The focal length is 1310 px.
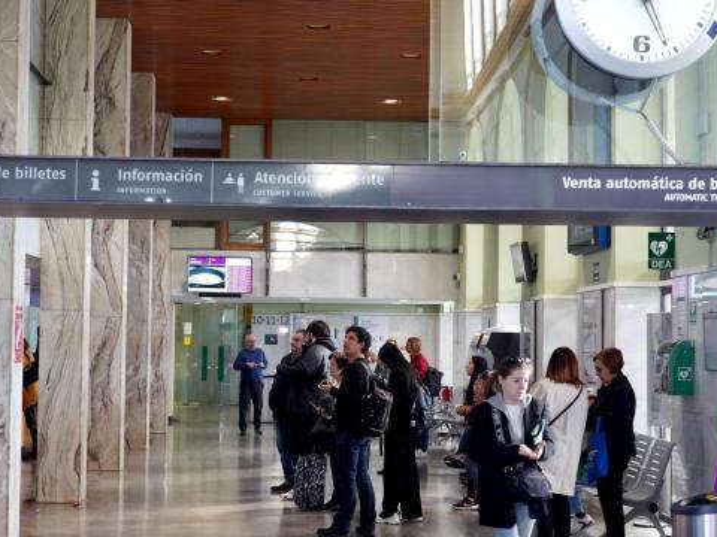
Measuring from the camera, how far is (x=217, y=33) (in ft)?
53.1

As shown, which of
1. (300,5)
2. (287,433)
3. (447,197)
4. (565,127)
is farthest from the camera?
(300,5)

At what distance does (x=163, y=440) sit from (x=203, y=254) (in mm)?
4789

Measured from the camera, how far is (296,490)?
457 inches

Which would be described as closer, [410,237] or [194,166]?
[194,166]

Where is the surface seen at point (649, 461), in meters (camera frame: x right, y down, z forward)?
(2.24, 1.49, 10.11)

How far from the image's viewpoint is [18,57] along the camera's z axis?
9.45 metres

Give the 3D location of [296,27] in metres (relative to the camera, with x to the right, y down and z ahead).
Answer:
(-0.76, -2.94, 15.93)

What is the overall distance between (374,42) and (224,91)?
434 centimetres

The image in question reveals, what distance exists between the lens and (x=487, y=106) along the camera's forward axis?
900 cm

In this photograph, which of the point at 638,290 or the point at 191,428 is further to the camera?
the point at 191,428

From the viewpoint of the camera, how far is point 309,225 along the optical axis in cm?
2396

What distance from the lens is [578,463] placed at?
867 cm

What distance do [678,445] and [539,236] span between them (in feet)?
16.6

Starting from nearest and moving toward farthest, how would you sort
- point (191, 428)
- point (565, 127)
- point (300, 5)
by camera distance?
point (565, 127) < point (300, 5) < point (191, 428)

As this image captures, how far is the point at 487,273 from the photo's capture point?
20467 mm

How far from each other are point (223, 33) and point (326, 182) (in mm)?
10103

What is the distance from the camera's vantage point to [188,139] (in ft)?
81.3

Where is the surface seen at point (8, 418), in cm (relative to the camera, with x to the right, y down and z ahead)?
(-249, 107, 929)

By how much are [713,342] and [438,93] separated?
2.92 metres

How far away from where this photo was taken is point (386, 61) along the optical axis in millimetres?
17769

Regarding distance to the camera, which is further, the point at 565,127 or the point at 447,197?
the point at 565,127

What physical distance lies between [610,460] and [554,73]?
269 centimetres
